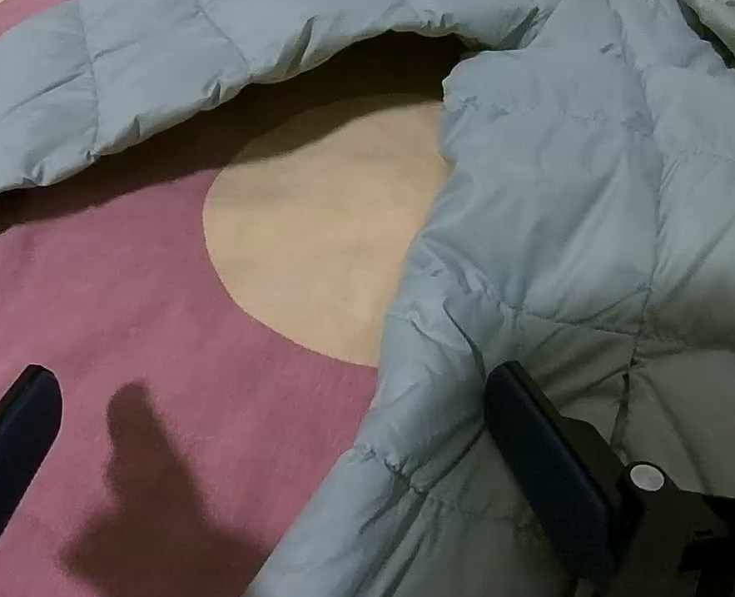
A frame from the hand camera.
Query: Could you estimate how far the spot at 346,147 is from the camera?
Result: ~6.1 inches.
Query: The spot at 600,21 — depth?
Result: ~6.0 inches.
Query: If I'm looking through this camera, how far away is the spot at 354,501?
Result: ~3.6 inches.
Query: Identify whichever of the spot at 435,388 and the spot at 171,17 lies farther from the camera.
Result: The spot at 171,17.
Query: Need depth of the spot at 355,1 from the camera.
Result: ~5.7 inches.
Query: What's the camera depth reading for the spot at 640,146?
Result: ~4.7 inches.
